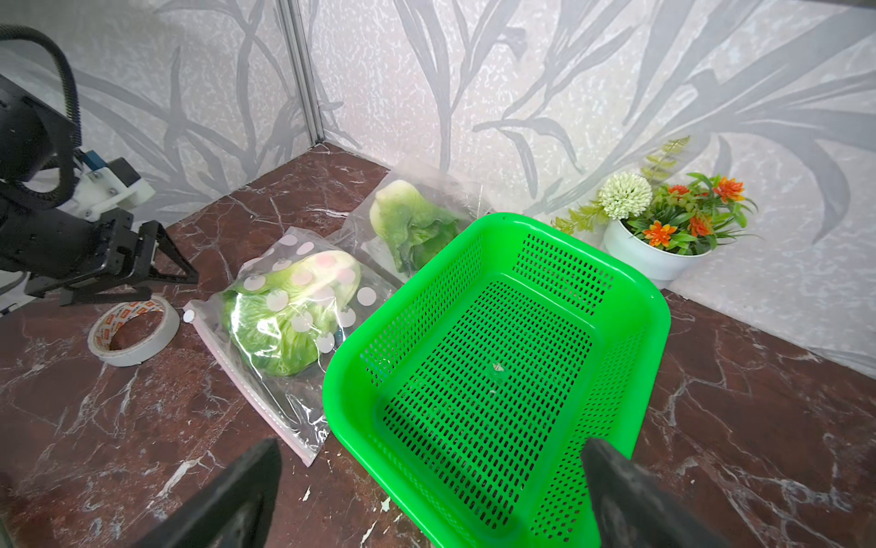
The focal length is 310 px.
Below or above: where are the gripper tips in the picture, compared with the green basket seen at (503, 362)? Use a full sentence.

In the picture, the gripper tips are below the green basket seen at (503, 362).

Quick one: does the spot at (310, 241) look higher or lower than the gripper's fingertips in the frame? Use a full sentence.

The spot at (310, 241) is higher in the frame.

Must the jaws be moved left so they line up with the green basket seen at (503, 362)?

Nope

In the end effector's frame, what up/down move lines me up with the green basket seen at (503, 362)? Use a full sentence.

In gripper coordinates, the vertical correction needed to align with the green basket seen at (503, 362) is 0.196 m down.

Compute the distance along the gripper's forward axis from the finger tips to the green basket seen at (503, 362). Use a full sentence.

The forward distance from the fingertips along the gripper's pointing direction to the green basket seen at (503, 362) is 0.264 m.

